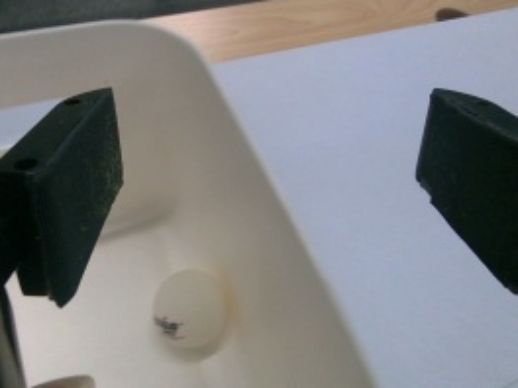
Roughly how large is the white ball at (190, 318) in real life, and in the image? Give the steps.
Physical size: about 4.2 cm
Edge pixels: (190, 271), (190, 347)
Size in the image = 347 - 271 = 76 px
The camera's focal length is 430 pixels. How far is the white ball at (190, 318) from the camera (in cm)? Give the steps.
Depth = focal length * physical size / size in the image = 430 * 4.2 / 76 = 23.8 cm
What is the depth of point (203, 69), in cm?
16.6
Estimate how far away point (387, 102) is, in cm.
37.5
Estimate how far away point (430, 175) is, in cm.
10.5
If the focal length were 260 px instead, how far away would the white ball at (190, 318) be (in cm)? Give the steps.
Depth = focal length * physical size / size in the image = 260 * 4.2 / 76 = 14.4 cm
